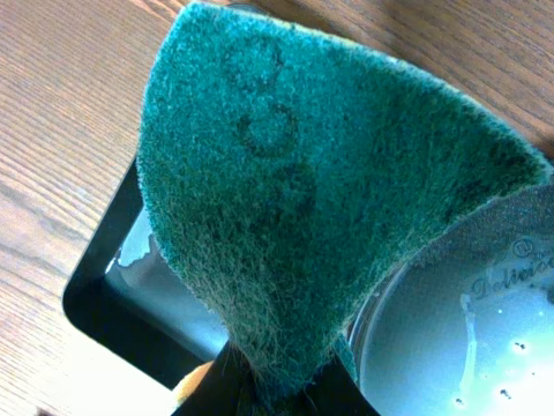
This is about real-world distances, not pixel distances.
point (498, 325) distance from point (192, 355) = 25.2 centimetres
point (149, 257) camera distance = 31.7 centimetres
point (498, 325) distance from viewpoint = 28.6 centimetres
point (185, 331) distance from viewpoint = 32.7 centimetres
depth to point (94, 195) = 31.3 centimetres
